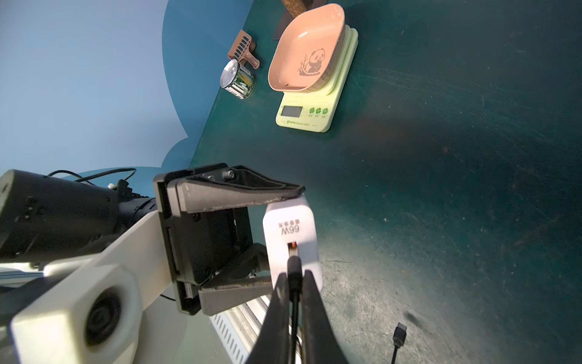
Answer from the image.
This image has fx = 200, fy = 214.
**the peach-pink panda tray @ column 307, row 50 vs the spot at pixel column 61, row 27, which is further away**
the spot at pixel column 61, row 27

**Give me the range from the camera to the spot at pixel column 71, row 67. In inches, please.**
20.3 in

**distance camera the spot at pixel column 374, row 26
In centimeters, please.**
35.6 cm

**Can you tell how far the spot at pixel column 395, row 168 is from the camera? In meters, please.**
0.276 m

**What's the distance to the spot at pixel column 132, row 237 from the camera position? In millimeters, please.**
121 mm

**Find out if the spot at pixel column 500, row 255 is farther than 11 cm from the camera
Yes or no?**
yes

